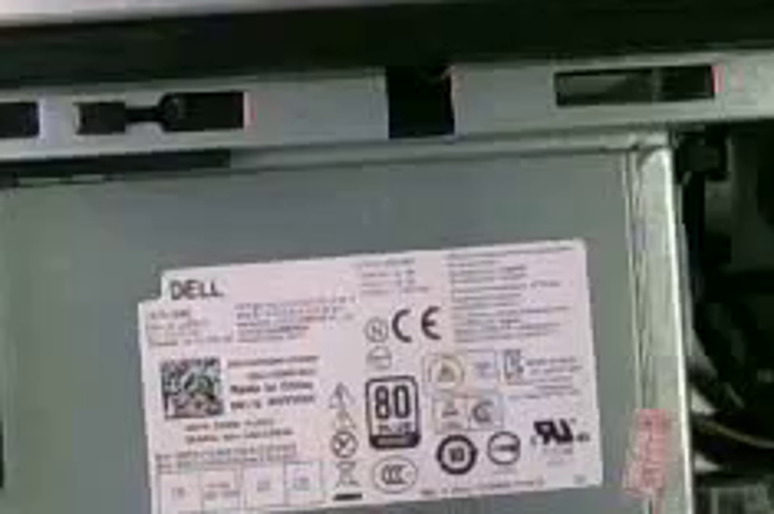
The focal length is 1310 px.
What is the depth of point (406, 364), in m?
0.22
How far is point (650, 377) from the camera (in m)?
0.22
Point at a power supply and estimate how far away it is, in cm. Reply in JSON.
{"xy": [317, 397], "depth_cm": 22.2}
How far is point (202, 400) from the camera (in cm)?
22.1
